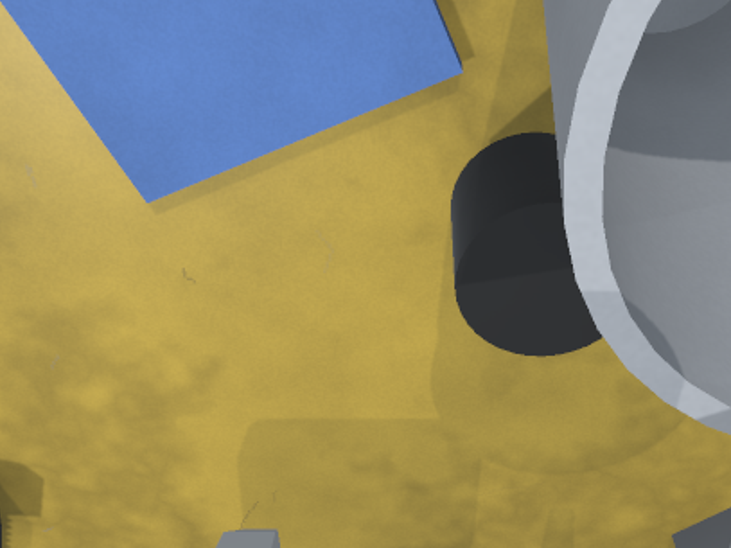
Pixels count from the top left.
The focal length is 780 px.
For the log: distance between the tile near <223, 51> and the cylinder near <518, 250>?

68 mm.

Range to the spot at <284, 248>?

183 mm.

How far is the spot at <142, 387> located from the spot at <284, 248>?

59 mm.

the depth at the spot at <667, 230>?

91 mm.

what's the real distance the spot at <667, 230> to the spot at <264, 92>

91 mm.

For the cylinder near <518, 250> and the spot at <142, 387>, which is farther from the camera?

The spot at <142, 387>.

